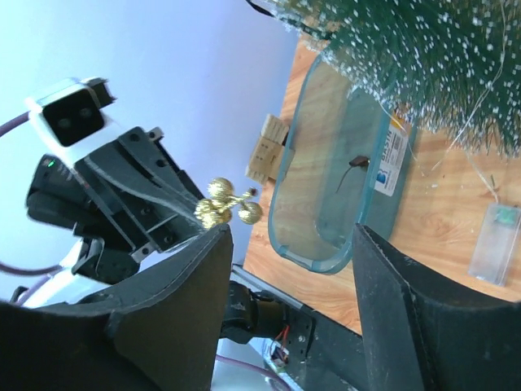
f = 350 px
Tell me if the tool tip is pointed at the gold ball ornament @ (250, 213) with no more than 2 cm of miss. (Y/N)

N.

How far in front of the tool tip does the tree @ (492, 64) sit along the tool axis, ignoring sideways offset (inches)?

Approx. 3.7 in.

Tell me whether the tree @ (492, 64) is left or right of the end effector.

Right.

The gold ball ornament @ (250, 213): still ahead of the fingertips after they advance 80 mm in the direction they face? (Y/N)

N.

